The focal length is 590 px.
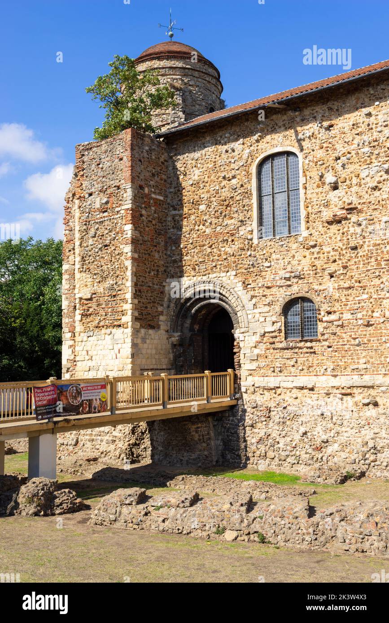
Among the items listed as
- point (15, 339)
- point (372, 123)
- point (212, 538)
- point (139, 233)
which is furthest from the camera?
point (15, 339)

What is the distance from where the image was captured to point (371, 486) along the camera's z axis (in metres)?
13.1

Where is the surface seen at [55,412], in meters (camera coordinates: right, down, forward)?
(-2.91, 2.12, 12.28)

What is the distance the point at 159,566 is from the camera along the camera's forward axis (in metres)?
7.62

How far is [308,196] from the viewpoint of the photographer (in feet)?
51.9

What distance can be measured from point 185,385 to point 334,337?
13.4ft

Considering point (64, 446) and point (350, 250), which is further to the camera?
point (64, 446)

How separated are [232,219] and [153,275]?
2960mm

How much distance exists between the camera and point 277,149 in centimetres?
1648

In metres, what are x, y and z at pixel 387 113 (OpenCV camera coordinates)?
(4.83, -4.97, 14.65)

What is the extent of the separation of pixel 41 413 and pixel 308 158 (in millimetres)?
9622

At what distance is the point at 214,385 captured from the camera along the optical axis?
1622cm

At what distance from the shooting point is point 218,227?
17547mm

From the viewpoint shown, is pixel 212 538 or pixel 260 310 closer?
pixel 212 538

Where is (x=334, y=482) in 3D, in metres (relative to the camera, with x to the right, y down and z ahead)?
(3.23, 3.95, 13.46)

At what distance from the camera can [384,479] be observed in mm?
13680

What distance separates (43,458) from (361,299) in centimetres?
846

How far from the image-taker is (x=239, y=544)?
881 centimetres

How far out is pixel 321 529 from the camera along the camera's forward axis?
8.67m

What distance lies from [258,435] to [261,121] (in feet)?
29.3

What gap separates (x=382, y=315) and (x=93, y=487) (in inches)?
317

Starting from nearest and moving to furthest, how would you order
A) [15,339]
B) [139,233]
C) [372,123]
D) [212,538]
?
[212,538]
[372,123]
[139,233]
[15,339]

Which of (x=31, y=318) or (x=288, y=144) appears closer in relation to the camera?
(x=288, y=144)
